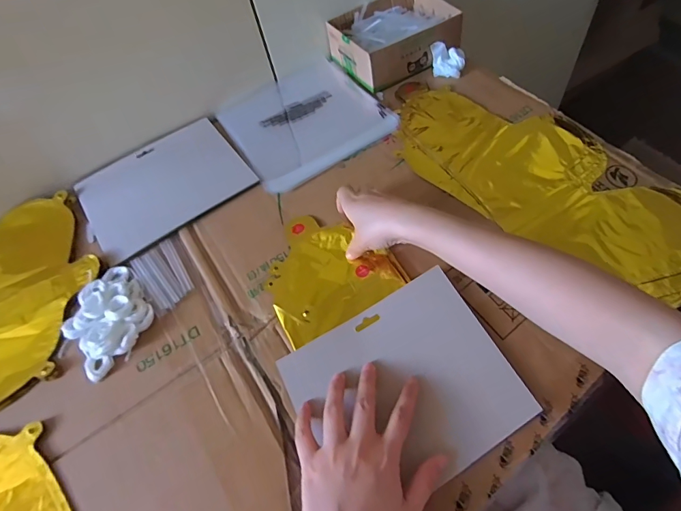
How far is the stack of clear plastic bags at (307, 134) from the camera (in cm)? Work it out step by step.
Endpoints: (250, 165), (374, 96)
True size ≈ 21.2 cm
Apparent size = sqrt((374 - 250)^2 + (165 - 96)^2) = 142 px
Focal length ≈ 420 px
Depth = focal length * true size / apparent size = 420 * 21.2 / 142 = 62.7 cm
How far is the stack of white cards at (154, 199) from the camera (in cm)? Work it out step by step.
Endpoints: (90, 229), (233, 147)
True size ≈ 21.7 cm
Apparent size = sqrt((233 - 90)^2 + (229 - 147)^2) = 165 px
Depth = focal length * true size / apparent size = 420 * 21.7 / 165 = 55.2 cm
